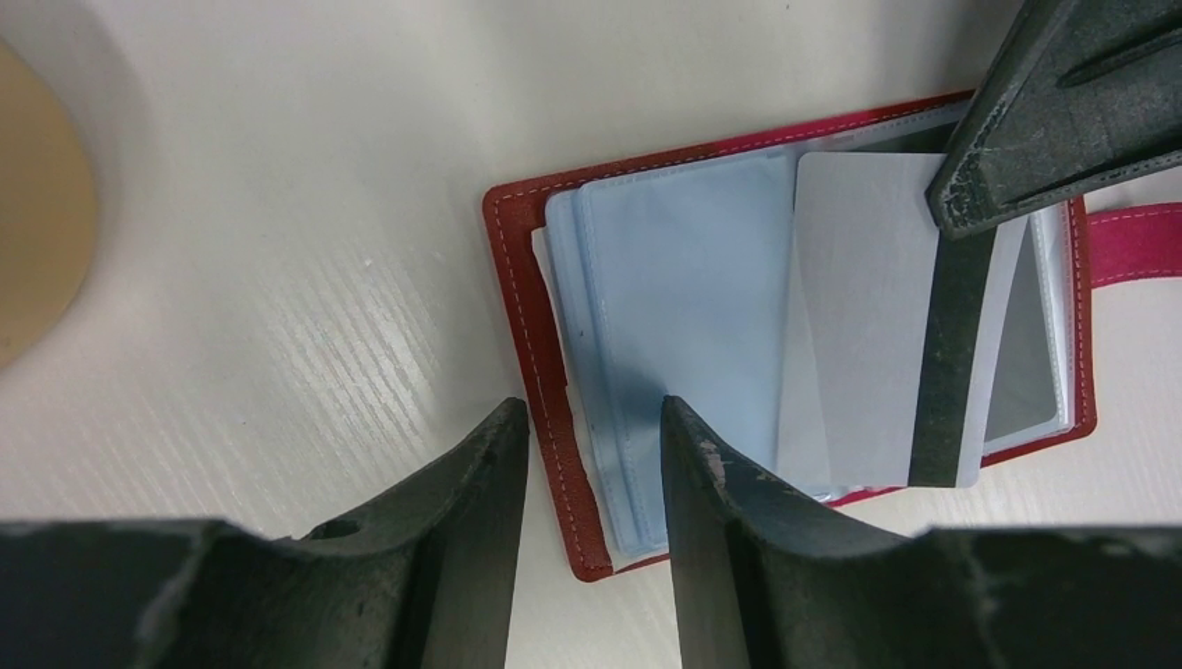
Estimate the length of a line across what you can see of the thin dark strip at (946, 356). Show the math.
Actual size ≈ 1.2 cm
Edge pixels: (924, 353), (971, 360)
Size in pixels = √((971 − 924)² + (360 − 353)²) = 48 px
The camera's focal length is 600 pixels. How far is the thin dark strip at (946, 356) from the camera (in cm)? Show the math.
Distance from the camera = focal length × actual size ÷ size in pixels = 600 × 1.2 ÷ 48 = 15.0 cm
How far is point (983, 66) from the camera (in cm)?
15.8
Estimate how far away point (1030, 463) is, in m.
0.179
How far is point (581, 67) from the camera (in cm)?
14.2
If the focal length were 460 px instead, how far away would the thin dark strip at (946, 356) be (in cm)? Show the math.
Distance from the camera = focal length × actual size ÷ size in pixels = 460 × 1.2 ÷ 48 = 11.5 cm
